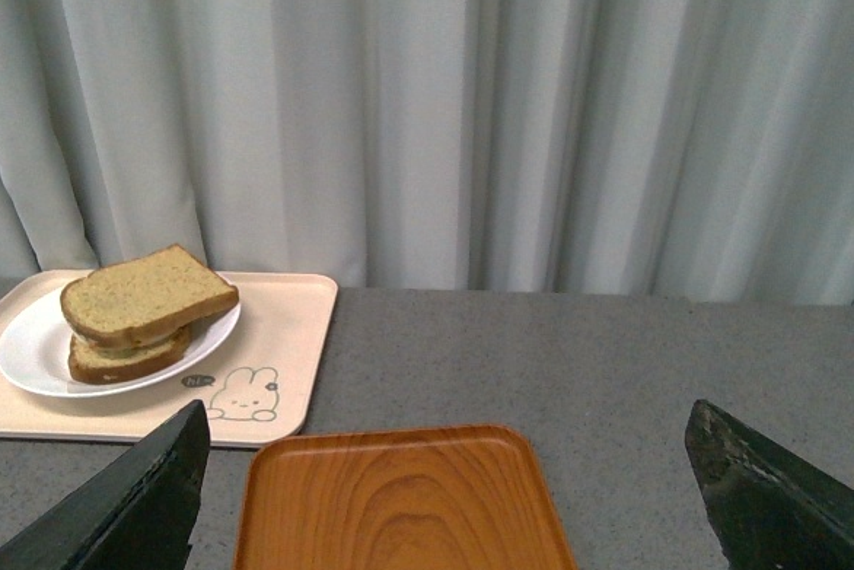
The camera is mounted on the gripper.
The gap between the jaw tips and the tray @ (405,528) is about thirty-four centimetres.
